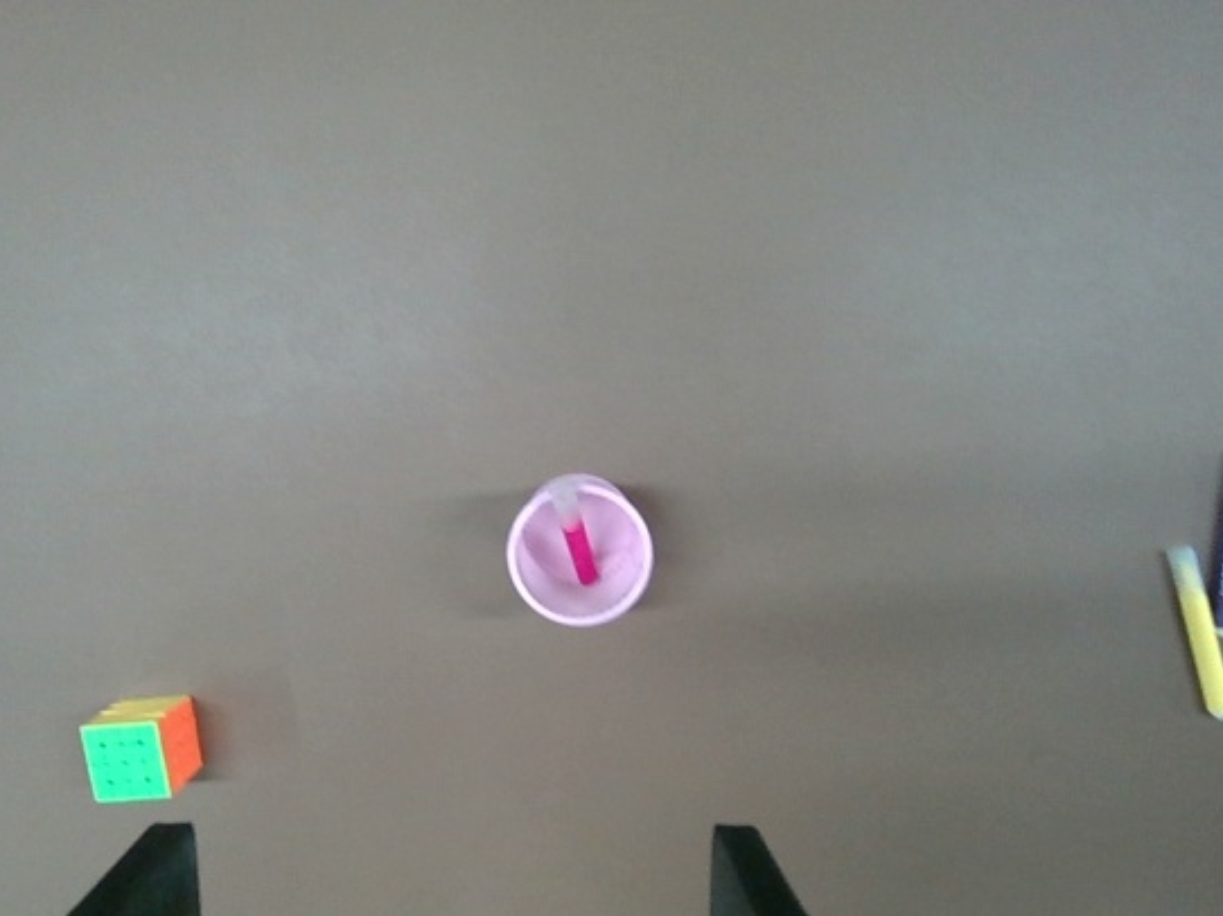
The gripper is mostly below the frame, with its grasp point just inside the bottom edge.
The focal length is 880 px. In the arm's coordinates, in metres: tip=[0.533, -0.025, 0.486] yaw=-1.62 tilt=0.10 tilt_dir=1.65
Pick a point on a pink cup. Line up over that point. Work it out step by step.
Pink cup: at (572, 603)
Going straight down, the gripper lands at: (560, 570)
Error right in the picture: about 0.010 m
Error up in the picture: about -0.017 m
Picture right, in the arm's axes = (cos(yaw), sin(yaw)) = (cos(-1.62), sin(-1.62)) = (-0.049, -0.999)
Picture up, in the arm's axes = (-sin(yaw), cos(yaw)) = (0.999, -0.049)
Move = error right * picture right + error up * picture up = 0.010 * (-0.049, -0.999) + (-0.017) * (0.999, -0.049) = (-0.017, -0.009) m
New position = tip + move = (0.533, -0.025) + (-0.017, -0.009) = (0.516, -0.034) m
Length of the move = sqrt((-0.017)^2 + (-0.009)^2) = 0.019 m
Already lined up (within 0.02 m)? 0.019 < 0.02, so yes
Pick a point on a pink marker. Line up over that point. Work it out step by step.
Pink marker: at (565, 495)
Going straight down, the gripper lands at: (560, 570)
Error right in the picture: about 0.007 m
Error up in the picture: about 0.057 m
Picture right, in the arm's axes = (cos(yaw), sin(yaw)) = (cos(-1.62), sin(-1.62)) = (-0.049, -0.999)
Picture up, in the arm's axes = (-sin(yaw), cos(yaw)) = (0.999, -0.049)
Move = error right * picture right + error up * picture up = 0.007 * (-0.049, -0.999) + 0.057 * (0.999, -0.049) = (0.057, -0.010) m
New position = tip + move = (0.533, -0.025) + (0.057, -0.010) = (0.590, -0.035) m
Length of the move = sqrt(0.057^2 + (-0.010)^2) = 0.058 m
Already lined up (within 0.02 m)? 0.058 >= 0.02, so no
